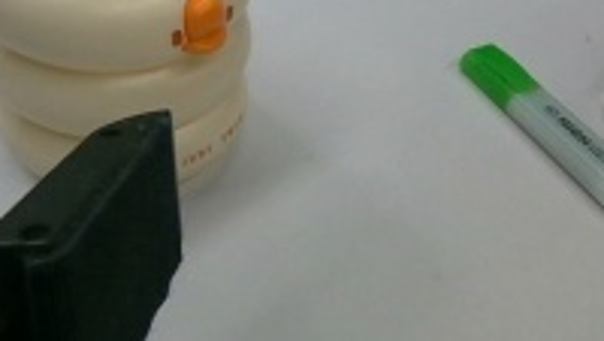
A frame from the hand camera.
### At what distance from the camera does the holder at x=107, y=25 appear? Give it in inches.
I'd estimate 8.1 inches.

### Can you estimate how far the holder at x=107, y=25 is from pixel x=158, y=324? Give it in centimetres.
Just about 10.4 centimetres.

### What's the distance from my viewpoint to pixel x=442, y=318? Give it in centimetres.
The depth is 24.9 centimetres.

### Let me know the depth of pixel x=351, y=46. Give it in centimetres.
The camera is 35.6 centimetres from pixel x=351, y=46.

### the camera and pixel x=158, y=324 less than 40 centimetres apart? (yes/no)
yes

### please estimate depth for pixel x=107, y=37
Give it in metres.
Looks like 0.208 metres.

